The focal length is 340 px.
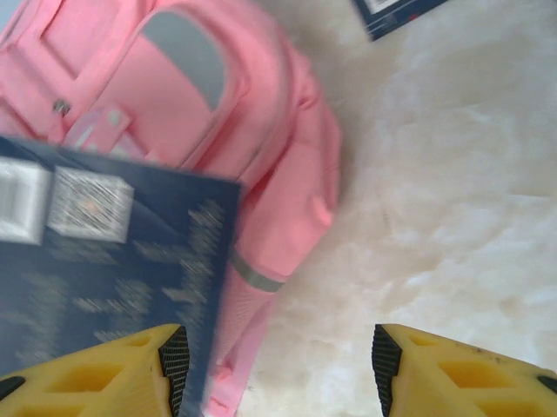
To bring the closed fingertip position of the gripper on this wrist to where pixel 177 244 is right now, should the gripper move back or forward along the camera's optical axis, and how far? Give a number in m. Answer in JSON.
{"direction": "forward", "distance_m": 0.058}

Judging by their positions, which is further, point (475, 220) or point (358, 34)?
point (358, 34)

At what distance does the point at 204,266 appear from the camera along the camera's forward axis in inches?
6.17

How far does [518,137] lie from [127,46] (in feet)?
0.926

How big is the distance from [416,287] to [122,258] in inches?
7.11

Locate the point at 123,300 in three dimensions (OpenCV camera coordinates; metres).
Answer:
(-0.067, 0.038, 0.146)

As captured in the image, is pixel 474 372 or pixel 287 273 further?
pixel 287 273

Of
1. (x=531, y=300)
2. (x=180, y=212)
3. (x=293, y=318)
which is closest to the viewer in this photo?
(x=180, y=212)

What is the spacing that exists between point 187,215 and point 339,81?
18.0 cm

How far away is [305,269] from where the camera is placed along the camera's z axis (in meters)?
0.256

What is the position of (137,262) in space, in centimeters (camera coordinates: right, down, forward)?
(-6.0, 2.2, 14.7)

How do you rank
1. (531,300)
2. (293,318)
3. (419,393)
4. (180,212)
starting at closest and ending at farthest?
(419,393), (180,212), (531,300), (293,318)

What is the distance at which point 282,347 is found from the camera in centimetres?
25.3

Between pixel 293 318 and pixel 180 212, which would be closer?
pixel 180 212

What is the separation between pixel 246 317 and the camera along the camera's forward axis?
0.226 m

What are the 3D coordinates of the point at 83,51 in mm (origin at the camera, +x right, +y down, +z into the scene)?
(-161, -132, 278)

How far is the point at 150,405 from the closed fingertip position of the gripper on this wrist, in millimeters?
36

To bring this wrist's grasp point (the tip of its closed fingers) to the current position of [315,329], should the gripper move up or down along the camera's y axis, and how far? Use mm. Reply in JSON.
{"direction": "down", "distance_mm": 49}

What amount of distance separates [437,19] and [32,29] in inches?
13.25

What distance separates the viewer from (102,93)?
0.262 m

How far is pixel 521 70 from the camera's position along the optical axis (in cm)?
22.2

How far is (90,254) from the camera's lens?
0.140 metres

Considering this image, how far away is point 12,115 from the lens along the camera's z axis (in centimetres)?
29.1

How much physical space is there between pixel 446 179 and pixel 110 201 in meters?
0.204

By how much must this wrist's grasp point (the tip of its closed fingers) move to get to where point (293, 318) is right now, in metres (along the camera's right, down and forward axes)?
(0.011, 0.043, 0.160)

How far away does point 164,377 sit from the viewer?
79 millimetres
